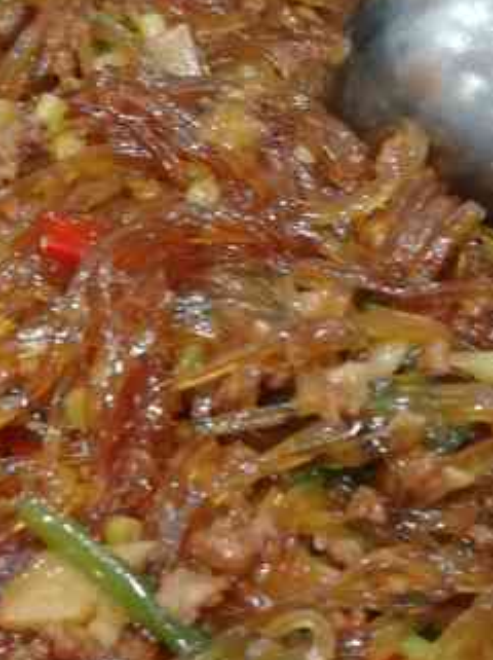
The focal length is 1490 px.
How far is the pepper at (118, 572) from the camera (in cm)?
23.0
